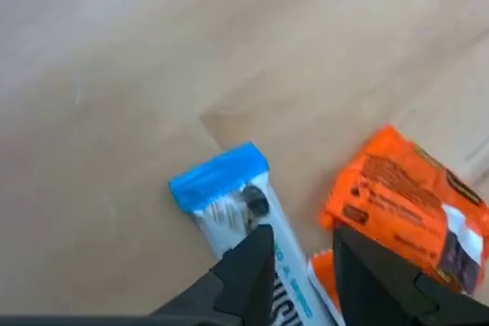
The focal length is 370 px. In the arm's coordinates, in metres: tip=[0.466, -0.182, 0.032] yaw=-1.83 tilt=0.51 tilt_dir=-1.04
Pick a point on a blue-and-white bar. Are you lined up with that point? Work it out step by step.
Blue-and-white bar: at (290, 272)
Going straight down, the gripper lands at: (278, 230)
Gap right in the image: about 0.004 m
Gap up in the image: about -0.015 m
Image right, in the arm's axes = (cos(yaw), sin(yaw)) = (cos(-1.83), sin(-1.83)) = (-0.256, -0.967)
Image up, in the arm's axes = (-sin(yaw), cos(yaw)) = (0.967, -0.256)
Move = gap right * image right + gap up * image up = 0.004 * (-0.256, -0.967) + (-0.015) * (0.967, -0.256) = (-0.016, 0.000) m
New position = tip + move = (0.466, -0.182) + (-0.016, 0.000) = (0.450, -0.182) m
Distance to move = sqrt((-0.016)^2 + 0.000^2) = 0.016 m
Lined up (within 0.02 m)? 0.016 < 0.02, so yes
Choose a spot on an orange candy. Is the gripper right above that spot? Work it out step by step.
Orange candy: at (412, 206)
Going straight down, the gripper lands at: (278, 230)
Gap right in the image: about 0.051 m
Gap up in the image: about 0.007 m
Image right, in the arm's axes = (cos(yaw), sin(yaw)) = (cos(-1.83), sin(-1.83)) = (-0.256, -0.967)
Image up, in the arm's axes = (-sin(yaw), cos(yaw)) = (0.967, -0.256)
Move = gap right * image right + gap up * image up = 0.051 * (-0.256, -0.967) + 0.007 * (0.967, -0.256) = (-0.006, -0.051) m
New position = tip + move = (0.466, -0.182) + (-0.006, -0.051) = (0.460, -0.233) m
Distance to move = sqrt((-0.006)^2 + (-0.051)^2) = 0.051 m
Lined up (within 0.02 m)? 0.051 >= 0.02, so no
